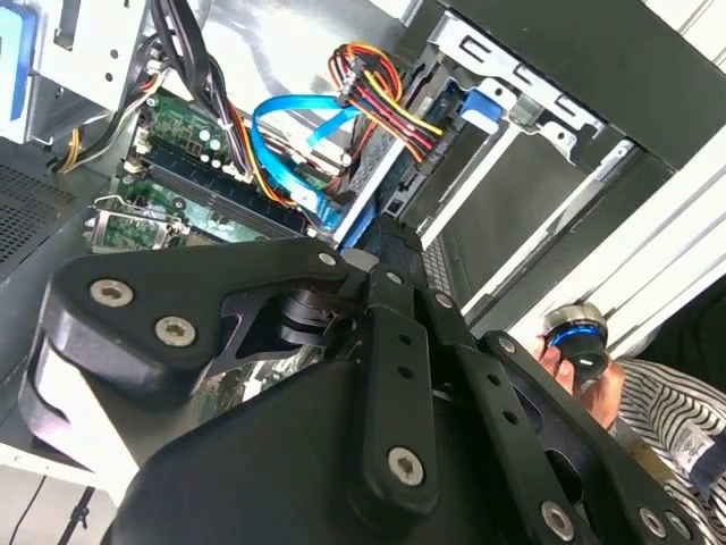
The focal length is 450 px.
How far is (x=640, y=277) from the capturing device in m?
0.440

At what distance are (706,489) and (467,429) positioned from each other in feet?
2.421

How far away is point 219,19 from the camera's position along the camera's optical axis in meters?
0.313

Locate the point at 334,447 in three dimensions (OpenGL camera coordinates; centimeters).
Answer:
(-0.4, -2.7, -6.9)

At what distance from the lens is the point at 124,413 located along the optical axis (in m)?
0.067

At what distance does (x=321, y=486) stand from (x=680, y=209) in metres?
0.451

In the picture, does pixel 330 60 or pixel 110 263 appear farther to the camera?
pixel 330 60

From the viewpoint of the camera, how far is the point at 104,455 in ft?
0.223

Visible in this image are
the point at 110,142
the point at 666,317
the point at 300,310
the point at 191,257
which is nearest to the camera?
the point at 191,257

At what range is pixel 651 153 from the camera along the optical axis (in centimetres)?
18.5

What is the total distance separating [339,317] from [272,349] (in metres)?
0.019

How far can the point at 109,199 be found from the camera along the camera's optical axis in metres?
0.358

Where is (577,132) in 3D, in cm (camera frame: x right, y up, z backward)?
(9.4, 6.0, -19.4)

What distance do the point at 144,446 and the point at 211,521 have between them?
0.019 m

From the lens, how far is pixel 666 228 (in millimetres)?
408

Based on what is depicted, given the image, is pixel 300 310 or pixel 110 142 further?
pixel 110 142

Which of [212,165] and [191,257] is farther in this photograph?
[212,165]

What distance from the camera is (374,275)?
0.131 metres

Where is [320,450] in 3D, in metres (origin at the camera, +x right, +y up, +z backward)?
(-0.006, -0.027, -0.067)

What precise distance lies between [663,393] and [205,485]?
0.804 meters

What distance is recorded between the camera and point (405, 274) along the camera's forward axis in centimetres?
14.2

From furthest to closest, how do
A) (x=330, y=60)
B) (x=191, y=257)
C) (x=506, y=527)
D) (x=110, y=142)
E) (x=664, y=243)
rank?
1. (x=664, y=243)
2. (x=110, y=142)
3. (x=330, y=60)
4. (x=191, y=257)
5. (x=506, y=527)

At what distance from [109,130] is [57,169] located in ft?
0.178
